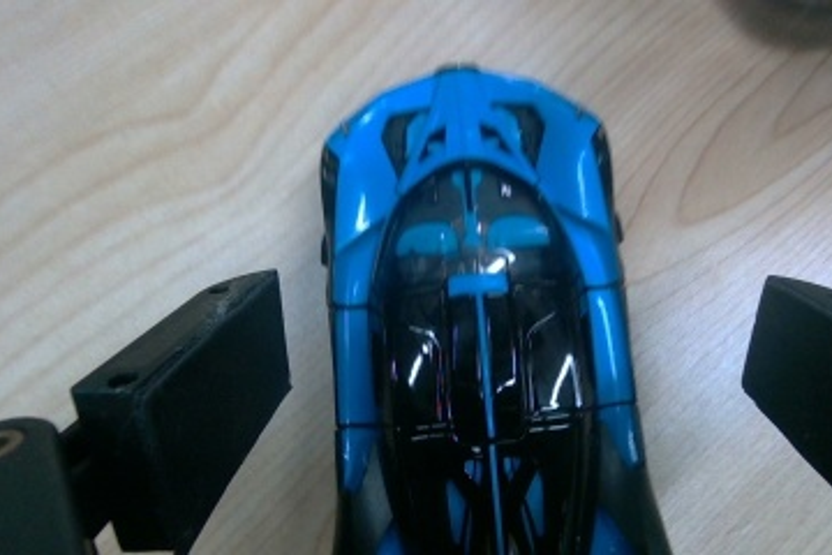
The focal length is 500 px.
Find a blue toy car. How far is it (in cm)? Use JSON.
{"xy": [491, 463], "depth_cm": 9.2}
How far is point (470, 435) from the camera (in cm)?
9.3
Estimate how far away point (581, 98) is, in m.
0.14
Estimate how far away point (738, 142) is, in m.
0.14
